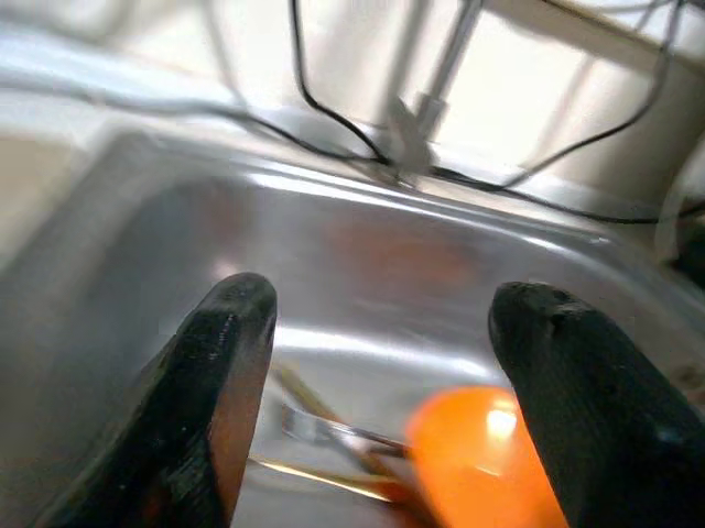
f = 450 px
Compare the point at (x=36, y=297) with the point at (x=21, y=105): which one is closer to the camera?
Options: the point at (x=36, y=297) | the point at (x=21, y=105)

the point at (x=36, y=297)

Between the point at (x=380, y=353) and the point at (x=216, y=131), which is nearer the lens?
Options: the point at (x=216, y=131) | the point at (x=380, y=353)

the point at (x=216, y=131)

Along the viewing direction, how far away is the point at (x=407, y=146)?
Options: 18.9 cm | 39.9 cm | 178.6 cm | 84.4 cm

39.9 cm

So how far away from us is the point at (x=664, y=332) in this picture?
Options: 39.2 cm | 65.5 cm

39.2 cm

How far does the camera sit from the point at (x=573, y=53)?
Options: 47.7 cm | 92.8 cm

47.7 cm

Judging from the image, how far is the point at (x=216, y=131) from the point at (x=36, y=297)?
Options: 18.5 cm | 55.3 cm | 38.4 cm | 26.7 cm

26.7 cm

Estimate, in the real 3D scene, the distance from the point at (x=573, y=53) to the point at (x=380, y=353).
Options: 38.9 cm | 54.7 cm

38.9 cm

